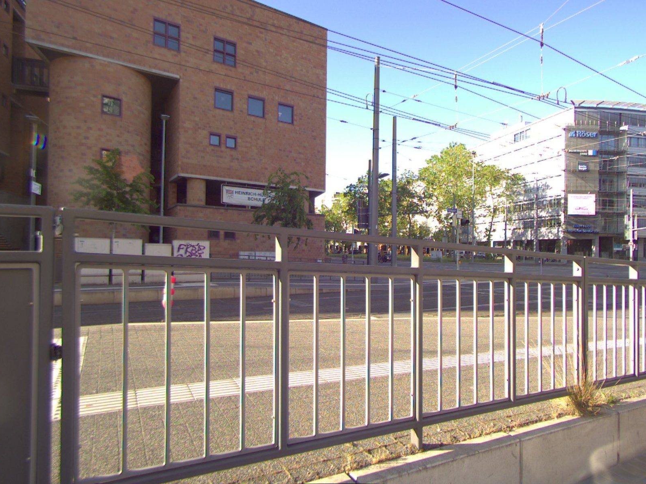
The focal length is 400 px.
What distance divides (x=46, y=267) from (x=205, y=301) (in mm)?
5471

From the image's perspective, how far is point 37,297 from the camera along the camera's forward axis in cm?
934

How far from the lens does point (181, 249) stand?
13.5m

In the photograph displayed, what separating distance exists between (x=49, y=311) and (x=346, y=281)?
968 cm

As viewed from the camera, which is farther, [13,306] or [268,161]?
[268,161]

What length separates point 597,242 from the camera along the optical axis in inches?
2675

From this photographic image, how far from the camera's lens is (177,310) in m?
8.43

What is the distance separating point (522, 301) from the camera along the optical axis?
10350 millimetres

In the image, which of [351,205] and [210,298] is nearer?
[210,298]

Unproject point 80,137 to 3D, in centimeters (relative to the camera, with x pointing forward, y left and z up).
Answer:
(2561, 1516, 626)

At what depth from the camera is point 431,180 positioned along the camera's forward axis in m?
61.6

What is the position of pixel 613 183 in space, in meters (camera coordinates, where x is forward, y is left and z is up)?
(63.50, -47.90, 9.25)

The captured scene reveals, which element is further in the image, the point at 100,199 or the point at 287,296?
the point at 100,199

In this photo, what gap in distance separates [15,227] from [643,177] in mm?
84498

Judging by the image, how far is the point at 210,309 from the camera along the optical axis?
29.0ft

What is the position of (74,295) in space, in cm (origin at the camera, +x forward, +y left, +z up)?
(972, 588, -123)

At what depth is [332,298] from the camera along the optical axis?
10777 mm

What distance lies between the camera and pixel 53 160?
25873mm

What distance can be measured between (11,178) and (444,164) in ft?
190

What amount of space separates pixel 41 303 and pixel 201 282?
12.3 ft

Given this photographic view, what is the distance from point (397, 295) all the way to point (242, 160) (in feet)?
73.1

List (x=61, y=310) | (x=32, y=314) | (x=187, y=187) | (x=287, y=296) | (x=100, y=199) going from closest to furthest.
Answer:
(x=32, y=314), (x=61, y=310), (x=287, y=296), (x=100, y=199), (x=187, y=187)

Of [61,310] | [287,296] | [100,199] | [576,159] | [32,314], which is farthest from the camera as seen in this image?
[576,159]
